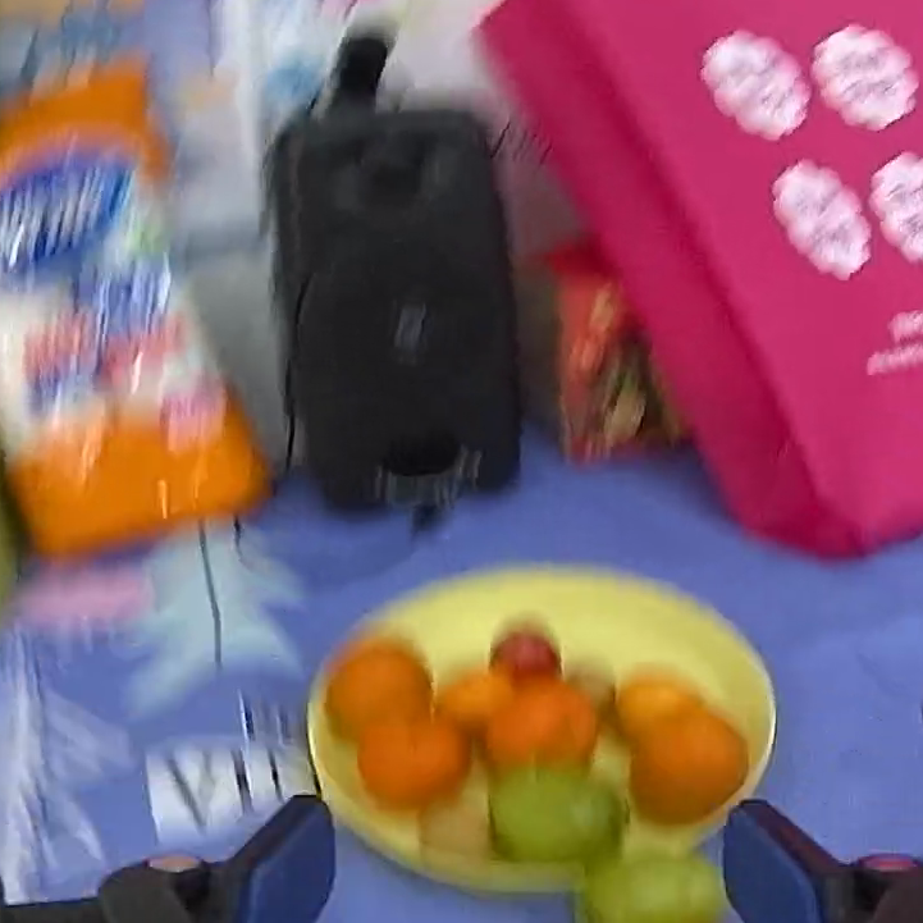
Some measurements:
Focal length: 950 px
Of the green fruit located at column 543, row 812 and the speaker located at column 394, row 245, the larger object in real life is the speaker.
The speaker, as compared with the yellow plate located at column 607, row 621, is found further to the left in the image.
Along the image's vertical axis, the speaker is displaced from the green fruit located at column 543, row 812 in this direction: up.
